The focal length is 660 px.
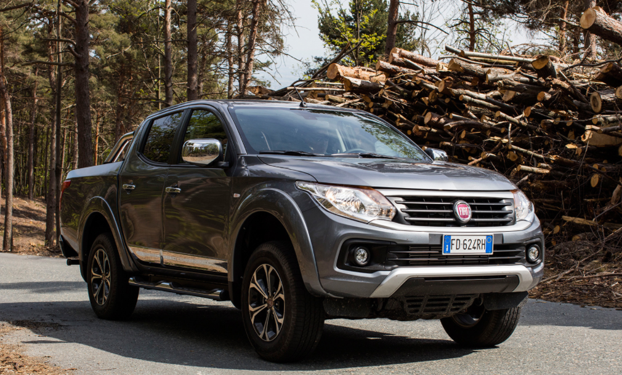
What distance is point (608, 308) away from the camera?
7191 millimetres

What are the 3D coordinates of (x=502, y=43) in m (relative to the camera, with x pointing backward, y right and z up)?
(-20.89, 6.06, 4.56)

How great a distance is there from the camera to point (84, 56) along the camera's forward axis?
727 inches

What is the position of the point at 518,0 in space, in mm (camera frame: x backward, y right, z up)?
(-21759, 6843, 6172)

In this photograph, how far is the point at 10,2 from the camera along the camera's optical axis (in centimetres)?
2960

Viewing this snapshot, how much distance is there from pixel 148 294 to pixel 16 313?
235 cm

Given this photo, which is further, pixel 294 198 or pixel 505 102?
pixel 505 102

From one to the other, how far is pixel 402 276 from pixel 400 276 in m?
0.01

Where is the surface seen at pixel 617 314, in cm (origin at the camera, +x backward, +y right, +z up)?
(-680, 317, -131)

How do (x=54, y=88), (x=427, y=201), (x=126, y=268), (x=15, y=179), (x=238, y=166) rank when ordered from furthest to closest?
1. (x=15, y=179)
2. (x=54, y=88)
3. (x=126, y=268)
4. (x=238, y=166)
5. (x=427, y=201)

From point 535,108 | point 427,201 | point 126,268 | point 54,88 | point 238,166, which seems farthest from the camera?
point 54,88

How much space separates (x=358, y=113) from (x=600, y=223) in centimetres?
515

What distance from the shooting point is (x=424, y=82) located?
12023 mm

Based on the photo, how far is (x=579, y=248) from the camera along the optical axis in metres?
9.39

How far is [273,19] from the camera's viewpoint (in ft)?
60.7

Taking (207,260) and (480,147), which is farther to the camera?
(480,147)

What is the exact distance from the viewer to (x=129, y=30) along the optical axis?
4173 centimetres

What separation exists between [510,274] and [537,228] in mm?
495

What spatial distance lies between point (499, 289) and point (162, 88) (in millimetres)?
37872

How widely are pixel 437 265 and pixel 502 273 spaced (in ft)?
1.69

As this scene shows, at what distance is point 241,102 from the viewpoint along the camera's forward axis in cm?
592

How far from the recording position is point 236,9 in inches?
803

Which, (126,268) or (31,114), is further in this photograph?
(31,114)
